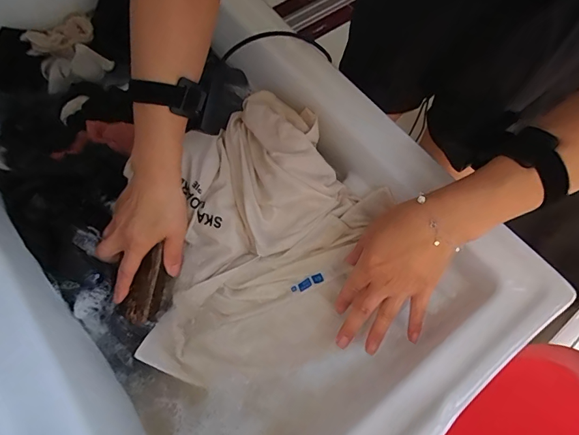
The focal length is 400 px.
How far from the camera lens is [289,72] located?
1.663 ft

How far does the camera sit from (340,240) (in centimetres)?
45.2

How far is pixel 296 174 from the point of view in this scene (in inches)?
17.18

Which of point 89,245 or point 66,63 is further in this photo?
point 66,63

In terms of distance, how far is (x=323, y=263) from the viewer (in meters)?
0.46

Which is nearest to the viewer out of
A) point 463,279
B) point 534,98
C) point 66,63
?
point 463,279

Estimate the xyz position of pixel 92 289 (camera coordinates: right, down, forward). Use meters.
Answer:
(-0.219, 0.080, 0.442)

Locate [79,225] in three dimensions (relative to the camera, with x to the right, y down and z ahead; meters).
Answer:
(-0.259, 0.010, 0.488)

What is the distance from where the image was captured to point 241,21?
0.53 m

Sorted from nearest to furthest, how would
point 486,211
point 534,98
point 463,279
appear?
point 486,211 → point 463,279 → point 534,98

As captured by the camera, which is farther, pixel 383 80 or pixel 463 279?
pixel 383 80

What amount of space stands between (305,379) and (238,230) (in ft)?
0.60

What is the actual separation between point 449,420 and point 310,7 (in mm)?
1766

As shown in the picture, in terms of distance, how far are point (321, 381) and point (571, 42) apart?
1.475ft

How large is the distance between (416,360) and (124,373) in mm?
318

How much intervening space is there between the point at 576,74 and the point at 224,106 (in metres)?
0.45

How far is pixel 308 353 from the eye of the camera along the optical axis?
43.8 centimetres

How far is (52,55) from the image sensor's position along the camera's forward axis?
1.970ft

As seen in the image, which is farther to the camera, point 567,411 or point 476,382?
point 567,411

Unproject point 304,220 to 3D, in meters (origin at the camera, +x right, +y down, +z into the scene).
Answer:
(0.018, 0.003, 0.464)

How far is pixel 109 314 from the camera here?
453 mm

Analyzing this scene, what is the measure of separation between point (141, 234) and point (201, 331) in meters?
0.13

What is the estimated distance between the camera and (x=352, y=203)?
460 millimetres
